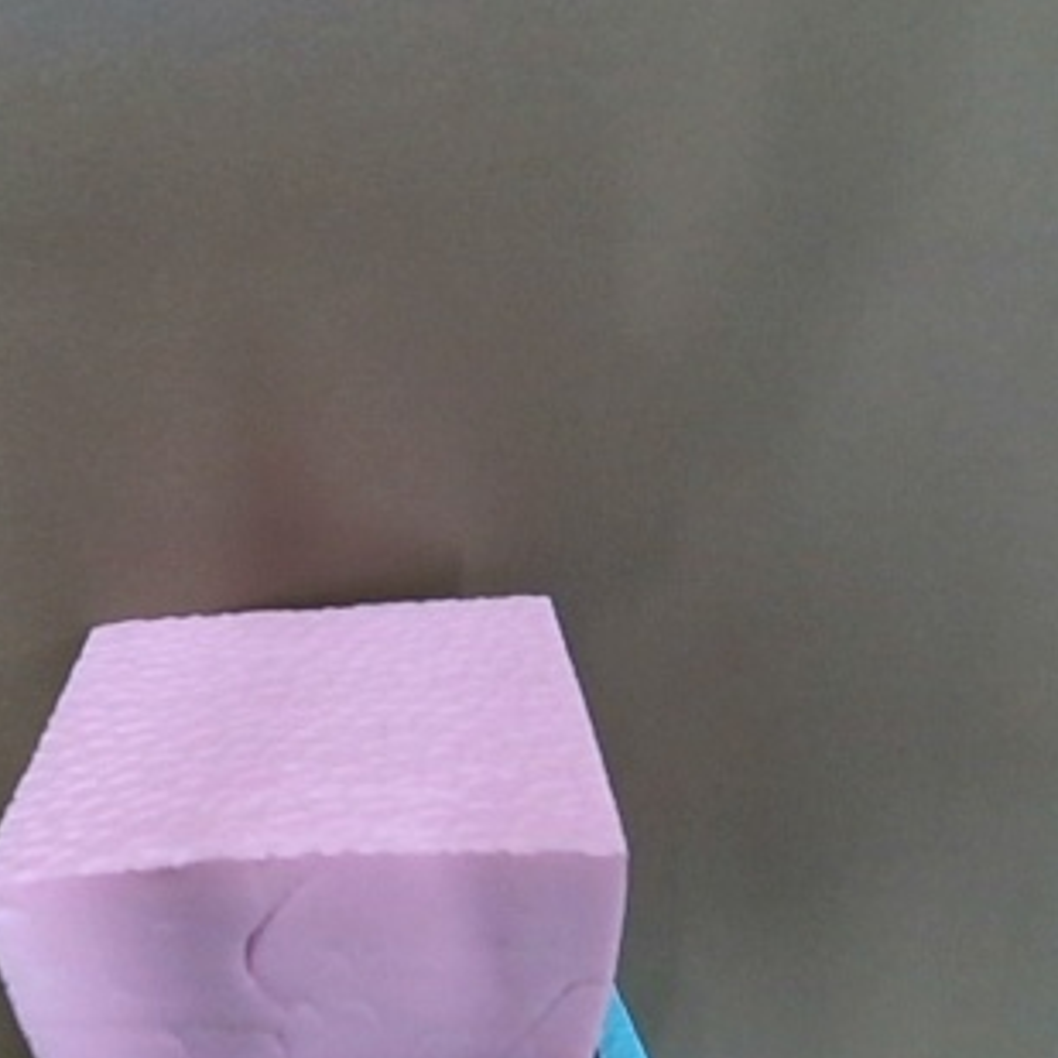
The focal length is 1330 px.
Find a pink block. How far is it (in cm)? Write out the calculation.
Pixel: (303, 878)
Edges: (7, 992), (612, 957)
Size in pixels = sqrt((612 - 7)^2 + (992 - 957)^2) = 606 px
Real size ≈ 5.5 cm
Distance from the camera = focal length * real size / size in pixels = 1330 * 5.5 / 606 = 12.1 cm
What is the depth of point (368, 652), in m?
0.153
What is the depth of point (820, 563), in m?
0.186
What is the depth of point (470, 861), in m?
0.115
